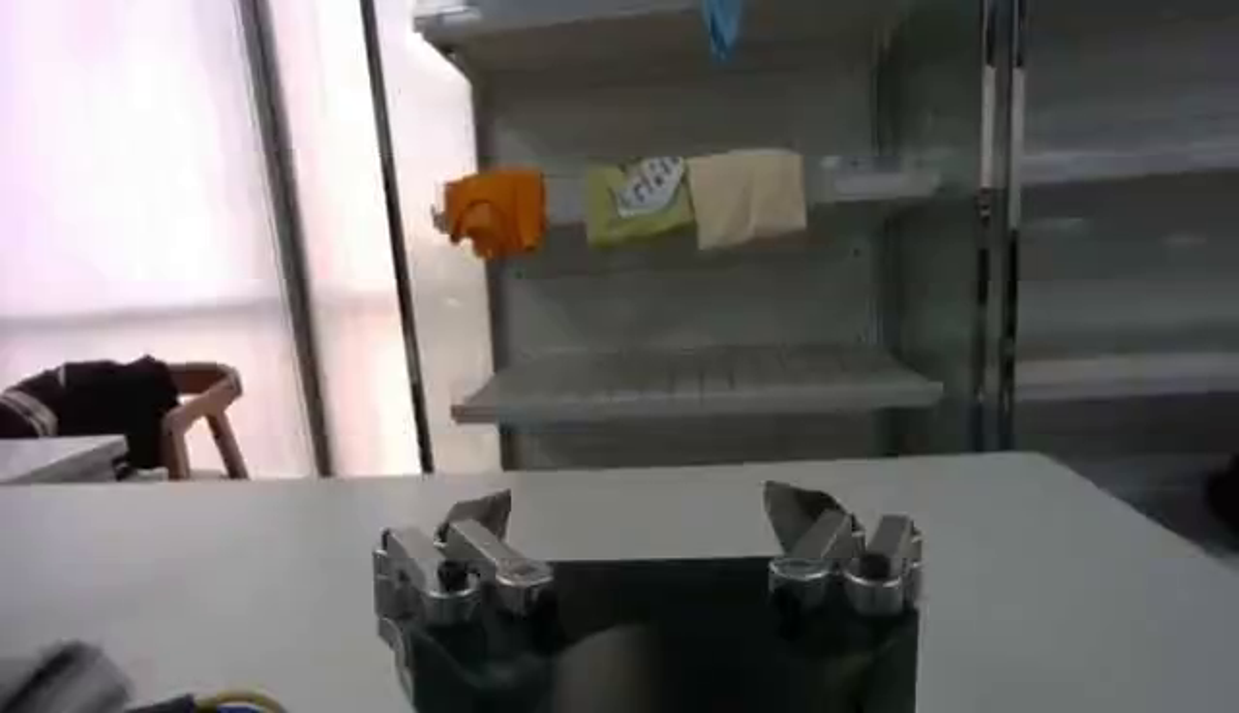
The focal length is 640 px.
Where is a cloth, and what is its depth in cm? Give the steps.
Location: (746, 185)
Endpoints: (694, 204), (803, 187)
Size in the image = sqrt((803 - 694)^2 + (204 - 187)^2) = 110 px
Real size ≈ 18.9 cm
Depth = focal length * real size / size in the image = 640 * 18.9 / 110 = 110.0 cm
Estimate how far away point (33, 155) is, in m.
1.966
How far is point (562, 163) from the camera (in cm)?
153.7
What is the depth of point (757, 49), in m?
1.390
